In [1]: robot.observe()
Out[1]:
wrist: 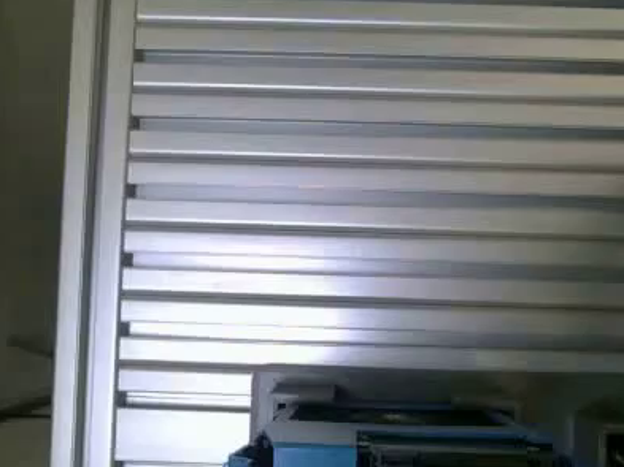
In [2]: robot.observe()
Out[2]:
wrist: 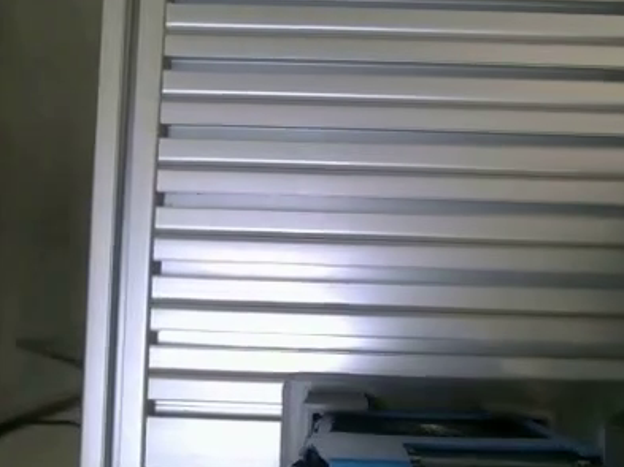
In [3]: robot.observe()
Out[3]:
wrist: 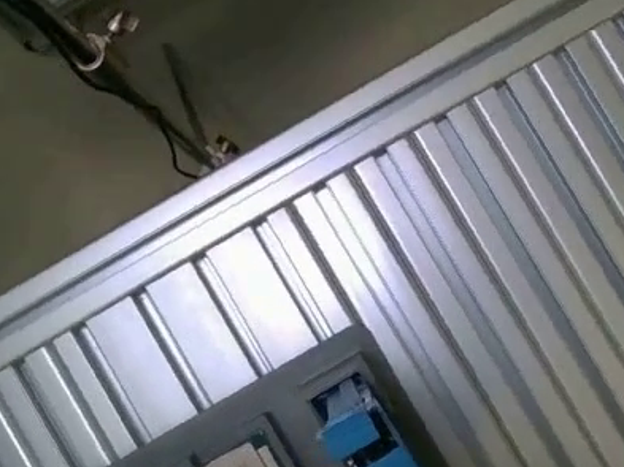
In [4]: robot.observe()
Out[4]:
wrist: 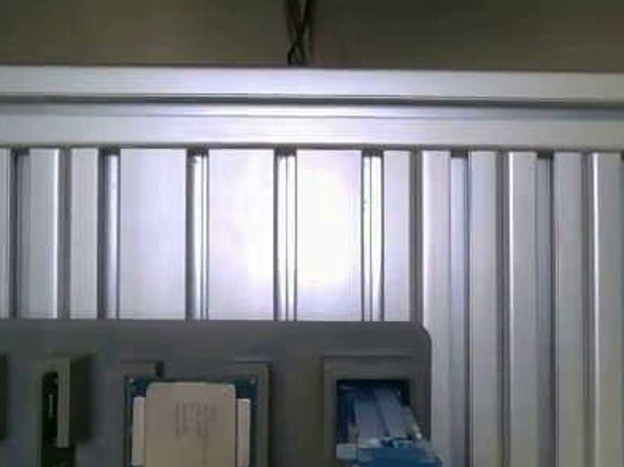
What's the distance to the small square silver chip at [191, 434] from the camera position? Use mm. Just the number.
255

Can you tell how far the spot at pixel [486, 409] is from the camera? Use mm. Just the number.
275

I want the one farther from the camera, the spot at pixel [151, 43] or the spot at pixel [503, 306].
spot at pixel [151, 43]

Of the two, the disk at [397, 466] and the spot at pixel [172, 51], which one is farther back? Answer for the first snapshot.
spot at pixel [172, 51]

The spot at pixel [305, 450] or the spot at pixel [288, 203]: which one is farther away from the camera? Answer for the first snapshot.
spot at pixel [288, 203]

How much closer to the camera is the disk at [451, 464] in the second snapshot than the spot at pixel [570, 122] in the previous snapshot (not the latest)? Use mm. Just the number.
163

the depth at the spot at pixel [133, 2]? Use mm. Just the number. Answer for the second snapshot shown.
392

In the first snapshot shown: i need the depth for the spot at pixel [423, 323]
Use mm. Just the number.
348

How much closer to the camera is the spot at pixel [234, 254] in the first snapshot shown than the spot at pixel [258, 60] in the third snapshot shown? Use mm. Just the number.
877

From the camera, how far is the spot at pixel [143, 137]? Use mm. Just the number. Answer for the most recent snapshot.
290

